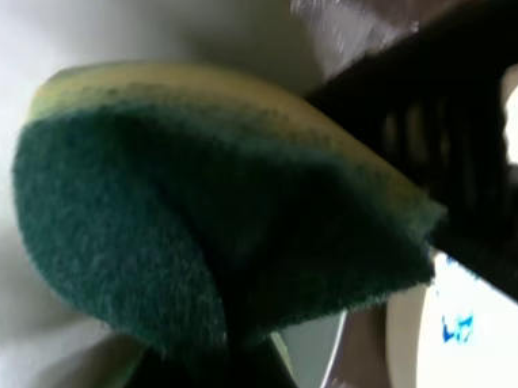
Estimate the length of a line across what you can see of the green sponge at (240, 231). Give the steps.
Actual span ≈ 7.0 cm
Edge pixels: (29, 119), (373, 302)
Span in the image = √((373 - 29)² + (302 - 119)²) = 390 px
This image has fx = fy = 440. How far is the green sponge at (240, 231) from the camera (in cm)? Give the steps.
Depth = focal length × actual span / span in the image = 440 × 7.0 / 390 = 7.9 cm
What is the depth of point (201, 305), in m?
0.073
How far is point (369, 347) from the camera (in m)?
0.156
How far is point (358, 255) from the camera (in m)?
0.078
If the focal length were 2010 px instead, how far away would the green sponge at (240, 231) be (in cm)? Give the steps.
Depth = focal length × actual span / span in the image = 2010 × 7.0 / 390 = 36.1 cm
